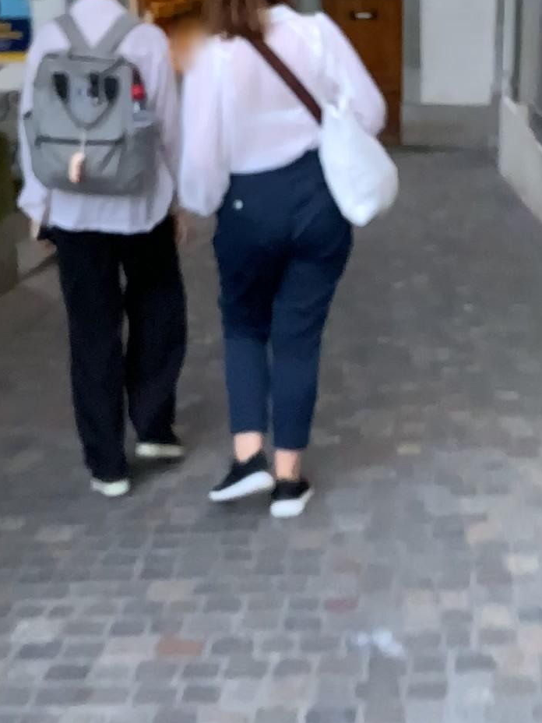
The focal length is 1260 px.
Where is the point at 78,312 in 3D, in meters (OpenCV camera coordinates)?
(-0.59, -0.15, 3.93)

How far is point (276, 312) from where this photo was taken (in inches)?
144

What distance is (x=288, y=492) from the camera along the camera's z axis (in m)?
3.79

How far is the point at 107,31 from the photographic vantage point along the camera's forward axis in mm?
3608

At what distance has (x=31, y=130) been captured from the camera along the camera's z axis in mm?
3728

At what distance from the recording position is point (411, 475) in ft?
13.2

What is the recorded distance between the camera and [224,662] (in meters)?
2.94

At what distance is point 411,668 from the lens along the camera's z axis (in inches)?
112

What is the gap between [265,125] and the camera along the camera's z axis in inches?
134

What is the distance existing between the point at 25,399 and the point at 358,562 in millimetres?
2077

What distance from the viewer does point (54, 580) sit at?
3.44 m

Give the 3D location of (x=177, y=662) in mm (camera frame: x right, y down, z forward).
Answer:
(-211, 684, 2962)

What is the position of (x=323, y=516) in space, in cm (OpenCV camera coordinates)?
(16, 45, 375)
